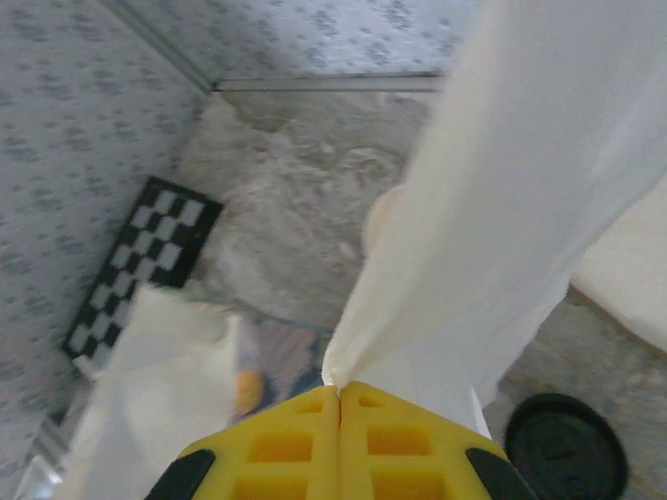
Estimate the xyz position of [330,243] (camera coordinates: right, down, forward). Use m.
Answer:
(-0.006, -0.010, 0.576)

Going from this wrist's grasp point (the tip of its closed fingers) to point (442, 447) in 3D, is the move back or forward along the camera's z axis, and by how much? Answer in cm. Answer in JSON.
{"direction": "back", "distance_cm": 3.0}

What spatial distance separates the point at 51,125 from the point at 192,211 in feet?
0.887

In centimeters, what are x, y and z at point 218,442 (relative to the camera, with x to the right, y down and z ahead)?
(-1.9, 3.2, 6.6)

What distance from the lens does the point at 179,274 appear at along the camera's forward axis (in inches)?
26.44

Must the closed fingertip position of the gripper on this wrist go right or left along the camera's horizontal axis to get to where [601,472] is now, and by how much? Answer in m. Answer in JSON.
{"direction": "right", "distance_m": 0.203}

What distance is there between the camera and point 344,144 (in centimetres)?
62.3

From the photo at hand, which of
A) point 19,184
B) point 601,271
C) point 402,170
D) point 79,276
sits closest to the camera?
point 601,271

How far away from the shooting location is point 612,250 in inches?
14.82

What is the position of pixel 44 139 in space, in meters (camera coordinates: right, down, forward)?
(-0.476, -0.183, 0.660)

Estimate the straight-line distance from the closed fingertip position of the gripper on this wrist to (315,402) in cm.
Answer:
1.4

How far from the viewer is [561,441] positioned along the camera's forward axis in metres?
0.324

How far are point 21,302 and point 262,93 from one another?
555 millimetres

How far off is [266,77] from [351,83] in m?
0.202

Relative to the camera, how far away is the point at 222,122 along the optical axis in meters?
0.786

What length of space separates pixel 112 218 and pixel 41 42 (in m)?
0.305

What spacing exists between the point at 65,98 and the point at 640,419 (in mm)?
884

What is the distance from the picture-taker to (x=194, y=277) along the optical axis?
68.4 centimetres

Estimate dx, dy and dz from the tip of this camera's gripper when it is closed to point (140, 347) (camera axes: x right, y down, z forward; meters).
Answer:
(-0.153, 0.040, 0.222)

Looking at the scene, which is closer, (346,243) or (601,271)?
(601,271)

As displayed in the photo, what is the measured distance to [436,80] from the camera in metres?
0.586

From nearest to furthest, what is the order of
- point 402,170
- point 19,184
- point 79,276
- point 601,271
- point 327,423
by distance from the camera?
1. point 327,423
2. point 601,271
3. point 402,170
4. point 19,184
5. point 79,276

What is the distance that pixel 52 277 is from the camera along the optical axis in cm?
71.4

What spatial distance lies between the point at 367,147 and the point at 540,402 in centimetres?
40.1

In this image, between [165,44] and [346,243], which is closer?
[346,243]

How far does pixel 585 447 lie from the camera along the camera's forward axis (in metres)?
0.315

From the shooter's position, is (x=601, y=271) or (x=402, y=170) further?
(x=402, y=170)
